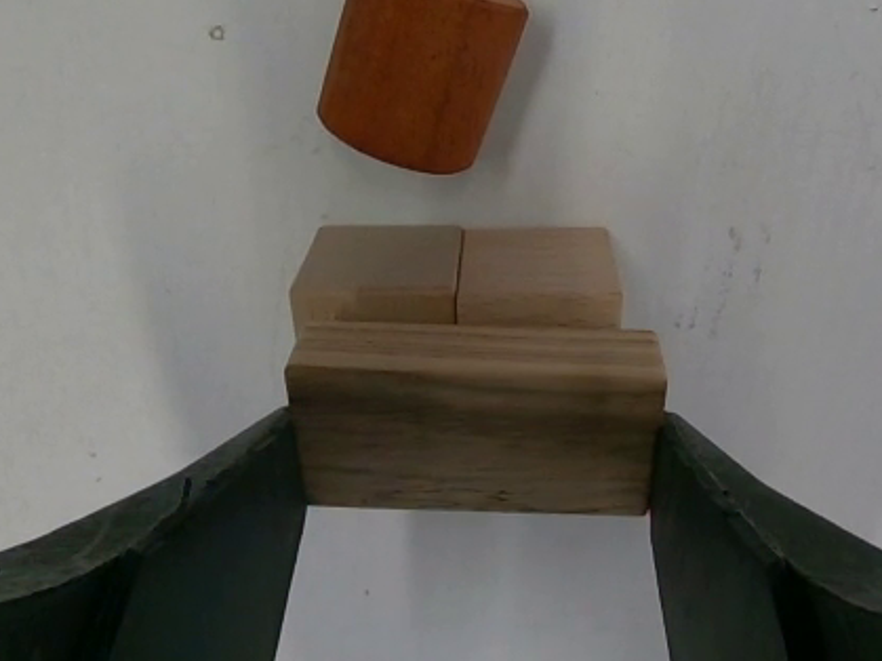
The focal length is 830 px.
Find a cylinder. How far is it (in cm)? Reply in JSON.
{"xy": [424, 55], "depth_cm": 12.9}
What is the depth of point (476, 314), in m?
0.148
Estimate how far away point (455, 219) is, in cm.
17.2
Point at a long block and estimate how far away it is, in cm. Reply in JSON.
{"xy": [474, 419], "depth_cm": 13.3}
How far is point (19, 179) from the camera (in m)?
0.167
